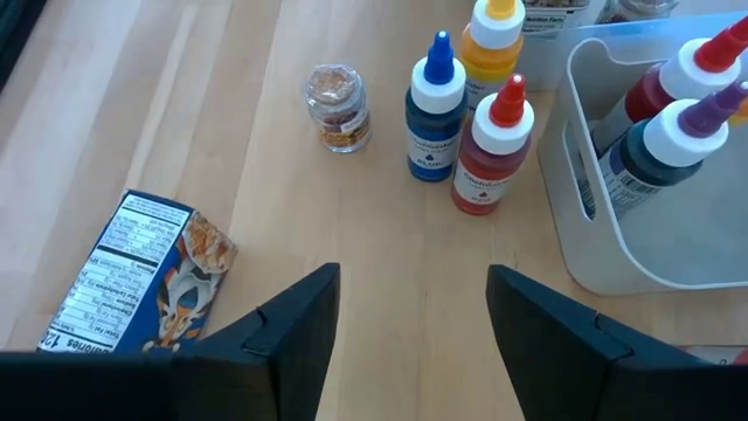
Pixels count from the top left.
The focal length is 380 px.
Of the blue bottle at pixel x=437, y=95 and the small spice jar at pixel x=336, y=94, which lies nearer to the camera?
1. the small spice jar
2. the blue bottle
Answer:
2.
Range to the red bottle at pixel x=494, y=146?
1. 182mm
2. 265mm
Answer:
1.
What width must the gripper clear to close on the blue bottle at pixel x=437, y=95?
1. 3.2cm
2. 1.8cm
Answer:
1.
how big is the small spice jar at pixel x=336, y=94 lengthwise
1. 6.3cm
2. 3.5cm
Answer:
1.
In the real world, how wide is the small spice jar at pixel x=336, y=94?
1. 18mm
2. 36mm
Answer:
2.
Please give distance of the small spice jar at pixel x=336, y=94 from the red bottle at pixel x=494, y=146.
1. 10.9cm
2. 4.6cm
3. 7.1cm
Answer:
1.
